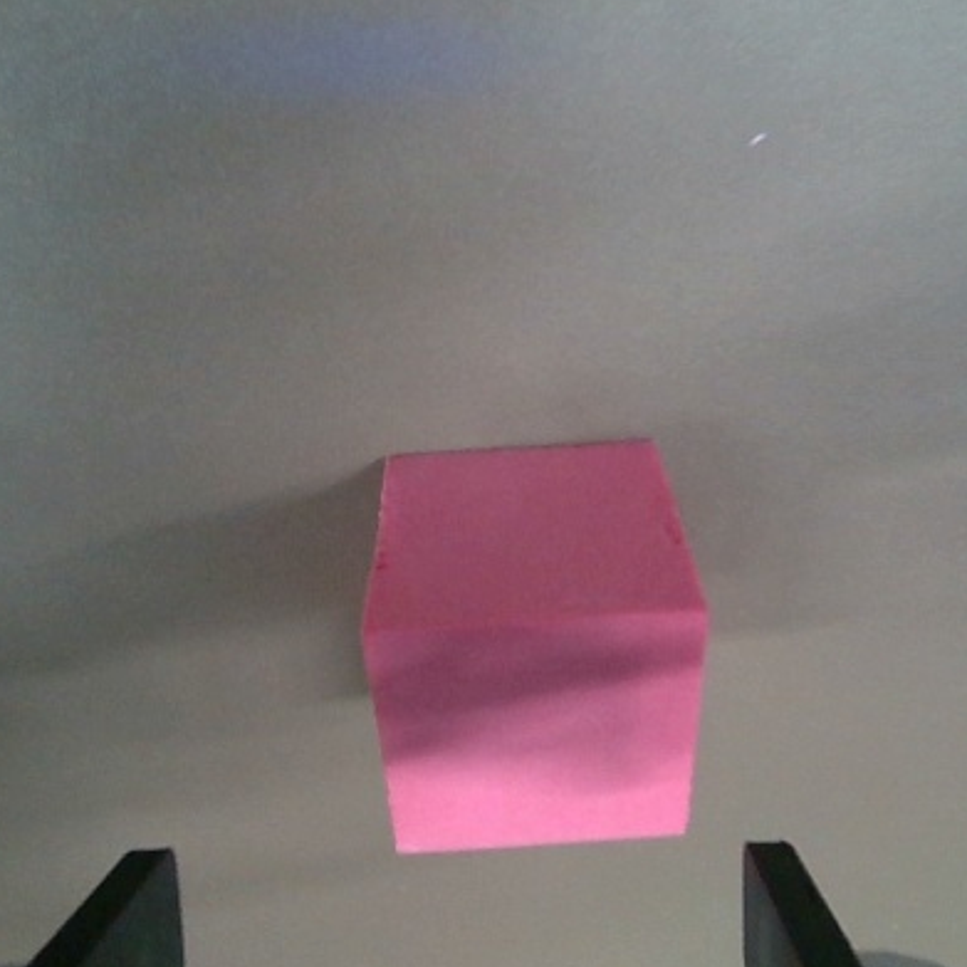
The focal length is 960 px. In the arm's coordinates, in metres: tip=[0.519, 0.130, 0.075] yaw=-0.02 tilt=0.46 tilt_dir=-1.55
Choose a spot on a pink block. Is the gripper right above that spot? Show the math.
Pink block: at (535, 676)
Where the gripper would land: (466, 775)
Error right in the image ≈ 0.014 m
Error up in the image ≈ 0.023 m
Image right, in the arm's axes = (cos(yaw), sin(yaw)) = (cos(-0.02), sin(-0.02)) = (1.000, -0.020)
Image up, in the arm's axes = (-sin(yaw), cos(yaw)) = (0.020, 1.000)
Move = error right × image right + error up × image up = 0.014 × (1.000, -0.020) + 0.023 × (0.020, 1.000) = (0.014, 0.023) m
New position = tip + move = (0.519, 0.130) + (0.014, 0.023) = (0.533, 0.153) m
Length of the move = √(0.014² + 0.023²) = 0.027 m
Lined up (within 0.02 m)? 0.027 ≥ 0.02, so no
